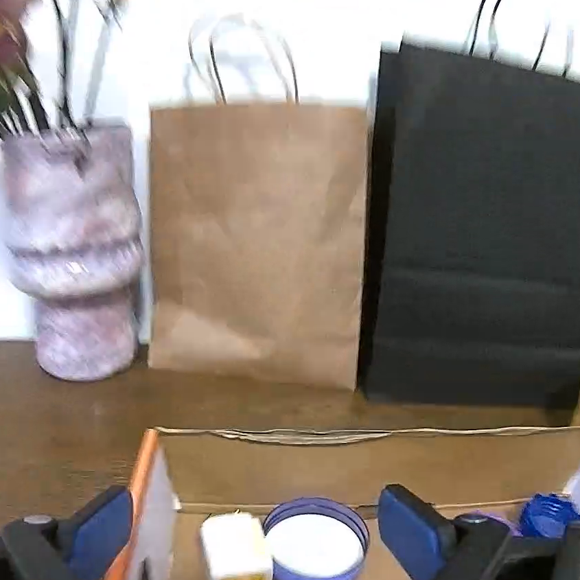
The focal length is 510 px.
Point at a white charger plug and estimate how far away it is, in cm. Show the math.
Pixel: (236, 562)
Edge pixels: (206, 573), (272, 559)
Span in pixels = sqrt((272 - 206)^2 + (573 - 559)^2) = 67 px
Physical span: about 3.5 cm
Distance = focal length * physical span / span in pixels = 510 * 3.5 / 67 = 26.6 cm
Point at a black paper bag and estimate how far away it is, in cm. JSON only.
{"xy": [500, 226], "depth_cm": 39.9}
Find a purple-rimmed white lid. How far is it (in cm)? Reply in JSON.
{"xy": [315, 545], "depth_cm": 30.9}
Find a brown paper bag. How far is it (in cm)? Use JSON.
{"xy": [257, 239], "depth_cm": 46.2}
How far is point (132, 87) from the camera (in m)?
0.456
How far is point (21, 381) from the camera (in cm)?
49.2
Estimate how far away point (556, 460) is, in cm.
33.2
